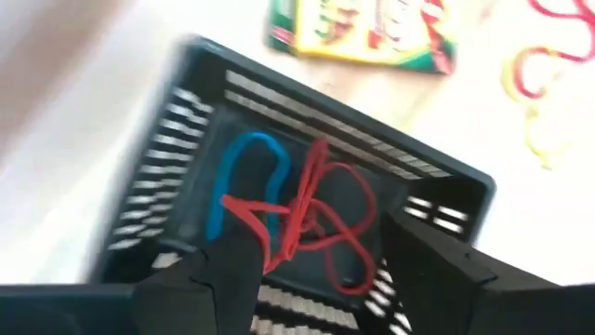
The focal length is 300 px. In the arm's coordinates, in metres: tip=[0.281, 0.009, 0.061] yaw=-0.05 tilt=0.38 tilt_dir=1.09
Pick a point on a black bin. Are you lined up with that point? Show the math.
Black bin: pixel (230, 98)
Going straight down, the gripper lands at: (299, 203)
Error right in the picture ≈ -0.038 m
Error up in the picture ≈ 0.056 m
Picture right, in the arm's axes = (cos(yaw), sin(yaw)) = (cos(-0.05), sin(-0.05)) = (0.999, -0.050)
Picture up, in the arm's axes = (-sin(yaw), cos(yaw)) = (0.050, 0.999)
Move = error right × picture right + error up × picture up = -0.038 × (0.999, -0.050) + 0.056 × (0.050, 0.999) = (-0.035, 0.058) m
Target = tip + move = (0.281, 0.009) + (-0.035, 0.058) = (0.246, 0.067) m
Distance to move = √((-0.035)² + 0.058²) = 0.068 m
Lined up (within 0.02 m)? 0.068 ≥ 0.02, so no
